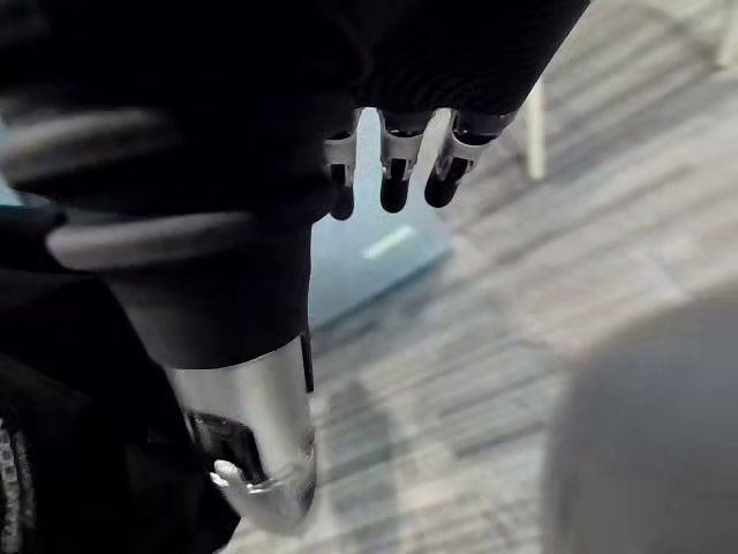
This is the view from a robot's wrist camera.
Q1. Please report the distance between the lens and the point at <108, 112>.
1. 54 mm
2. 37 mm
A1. 2

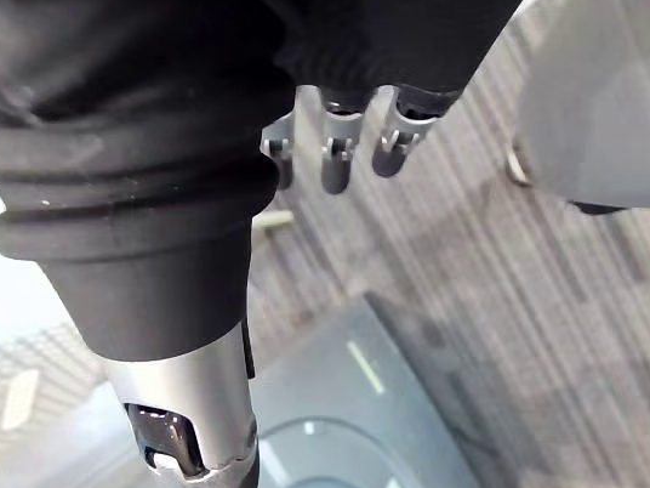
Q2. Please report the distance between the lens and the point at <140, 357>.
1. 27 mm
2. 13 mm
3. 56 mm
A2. 3

